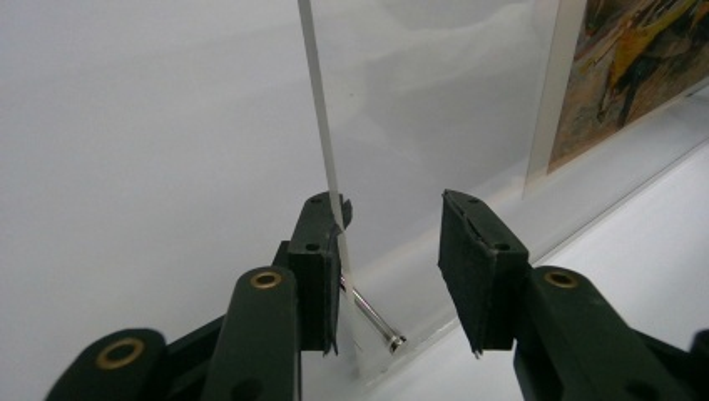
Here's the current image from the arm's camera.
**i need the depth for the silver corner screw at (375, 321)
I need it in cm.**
About 14.8 cm.

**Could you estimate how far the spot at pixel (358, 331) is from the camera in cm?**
About 14.4 cm.

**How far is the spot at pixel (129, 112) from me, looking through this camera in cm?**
About 22.0 cm.

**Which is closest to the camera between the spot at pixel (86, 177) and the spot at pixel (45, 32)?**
The spot at pixel (86, 177).

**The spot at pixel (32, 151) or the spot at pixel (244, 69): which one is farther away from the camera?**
The spot at pixel (244, 69).

